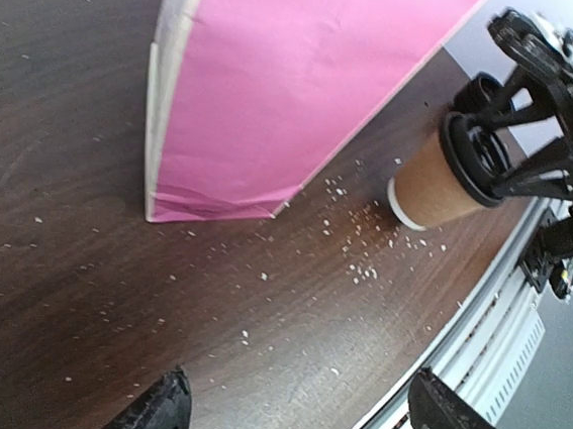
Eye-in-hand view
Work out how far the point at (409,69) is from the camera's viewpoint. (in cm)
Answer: Depth: 14.3 centimetres.
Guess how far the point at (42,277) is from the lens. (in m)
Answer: The depth is 0.212 metres.
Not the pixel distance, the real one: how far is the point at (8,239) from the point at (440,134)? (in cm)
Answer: About 35.8 centimetres.
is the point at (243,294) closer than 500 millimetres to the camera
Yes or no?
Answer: yes
